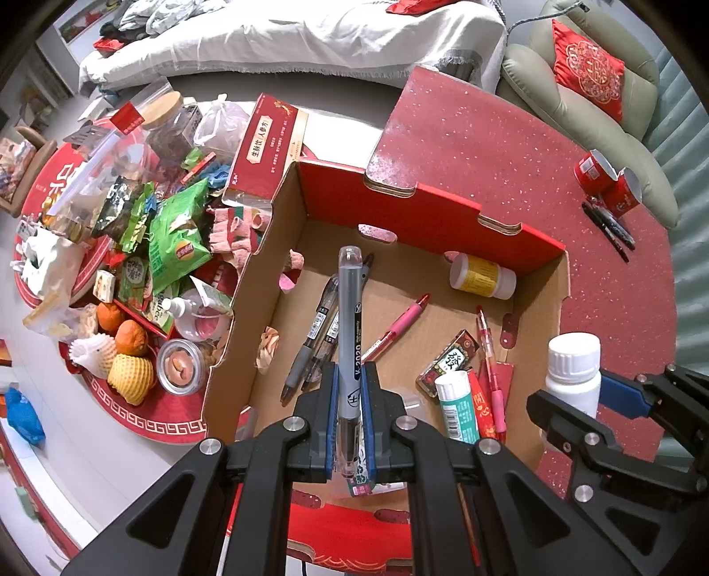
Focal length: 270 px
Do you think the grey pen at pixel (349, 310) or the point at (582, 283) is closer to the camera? the grey pen at pixel (349, 310)
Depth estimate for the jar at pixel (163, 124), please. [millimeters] 361 mm
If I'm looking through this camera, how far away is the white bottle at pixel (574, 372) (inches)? 3.5 in
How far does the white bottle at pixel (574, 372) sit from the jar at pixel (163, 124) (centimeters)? 66.6 cm
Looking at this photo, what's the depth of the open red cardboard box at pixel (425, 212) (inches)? 8.2 in
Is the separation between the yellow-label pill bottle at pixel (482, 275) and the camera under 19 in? yes
